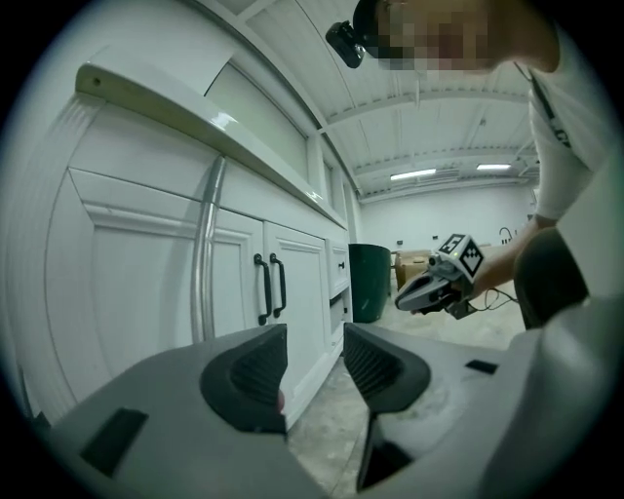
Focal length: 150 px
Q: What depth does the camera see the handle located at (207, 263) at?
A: Close to 168 mm.
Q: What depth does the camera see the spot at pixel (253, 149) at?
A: Close to 212 mm.
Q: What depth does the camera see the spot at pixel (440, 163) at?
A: Close to 2878 mm.
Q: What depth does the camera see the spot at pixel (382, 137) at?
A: Close to 2410 mm.
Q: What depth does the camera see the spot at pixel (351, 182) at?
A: Close to 3886 mm.
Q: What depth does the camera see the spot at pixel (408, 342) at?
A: Close to 65 mm.
